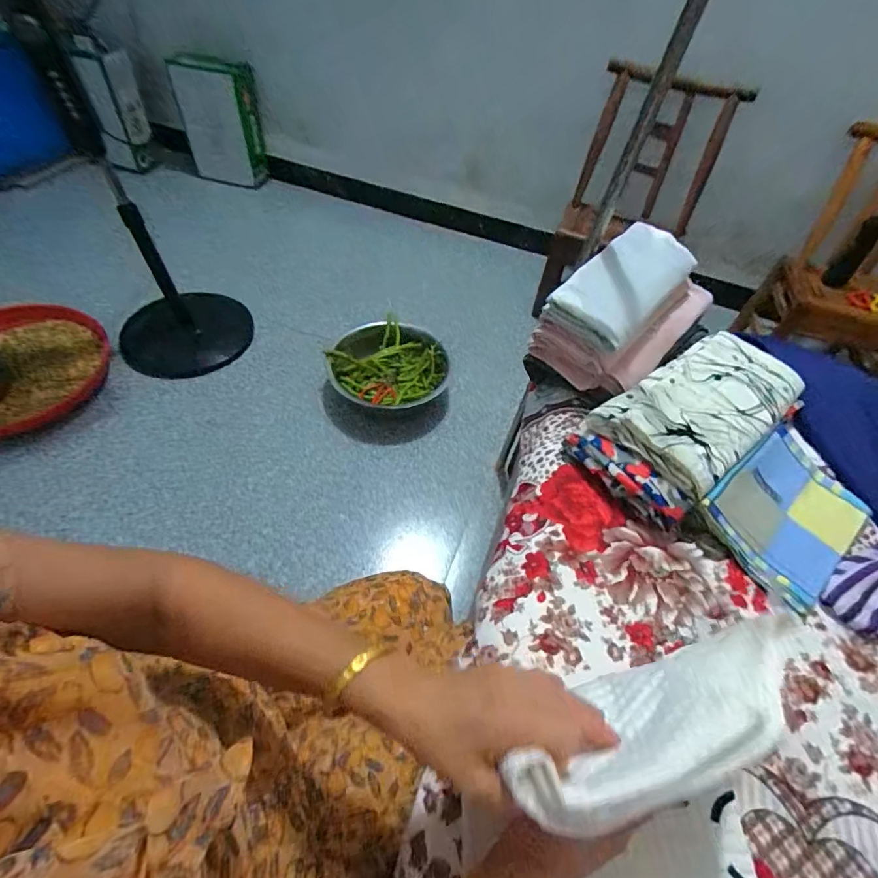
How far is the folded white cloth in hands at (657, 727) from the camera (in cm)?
32.5
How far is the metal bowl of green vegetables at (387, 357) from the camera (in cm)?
121.5
